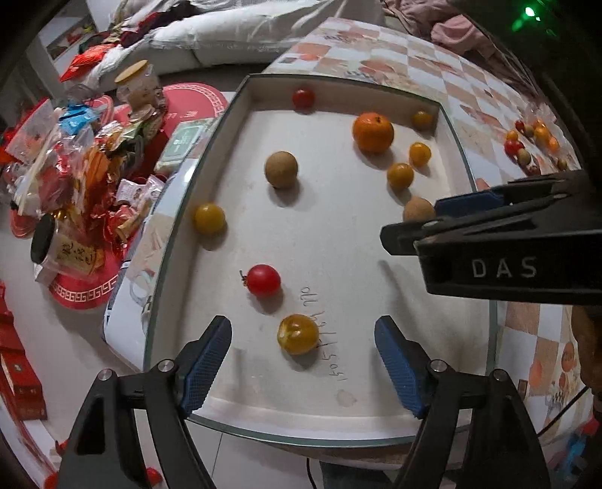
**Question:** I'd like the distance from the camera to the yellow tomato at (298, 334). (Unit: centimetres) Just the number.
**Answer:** 11.8

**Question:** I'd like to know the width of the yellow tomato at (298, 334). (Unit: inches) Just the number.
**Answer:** 0.9

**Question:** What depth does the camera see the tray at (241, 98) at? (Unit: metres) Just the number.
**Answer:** 0.181

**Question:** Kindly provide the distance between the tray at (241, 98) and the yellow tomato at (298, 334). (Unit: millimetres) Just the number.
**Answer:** 212

